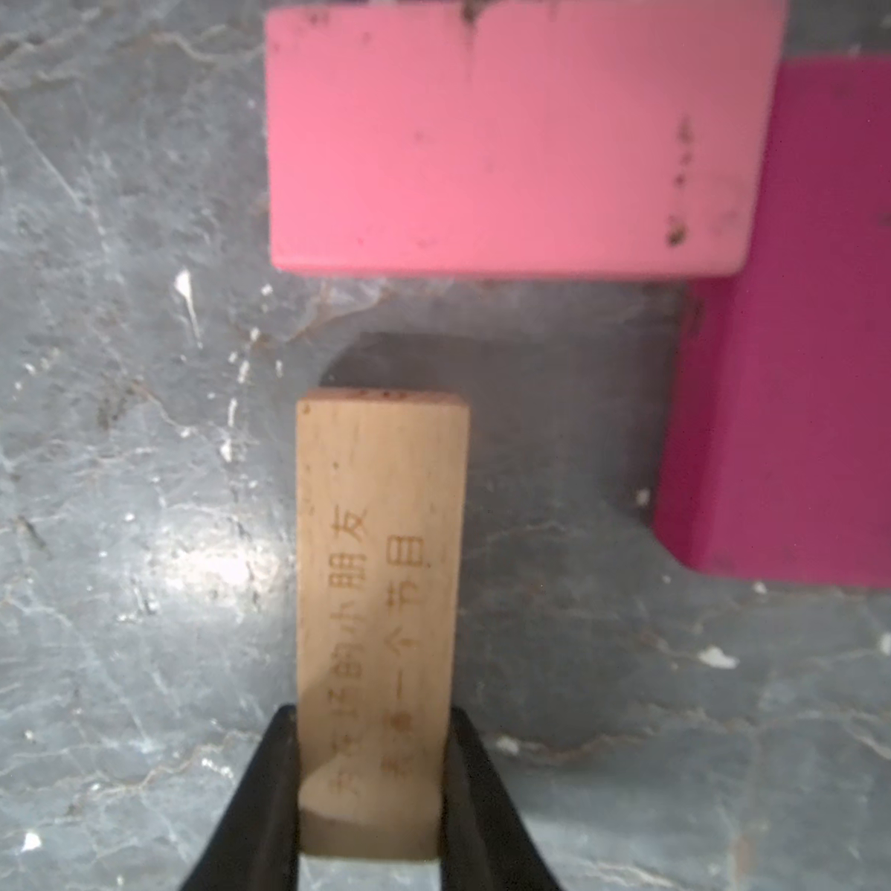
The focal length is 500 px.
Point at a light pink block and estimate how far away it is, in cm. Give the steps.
Pixel: (543, 139)
Endpoints: (268, 138), (763, 138)
Span in pixels = 763 − 268 = 495 px
True span ≈ 6.0 cm
Depth = focal length × true span / span in pixels = 500 × 6.0 / 495 = 6.1 cm
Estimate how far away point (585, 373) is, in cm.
8.0
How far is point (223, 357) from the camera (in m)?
0.09
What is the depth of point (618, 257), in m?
0.06
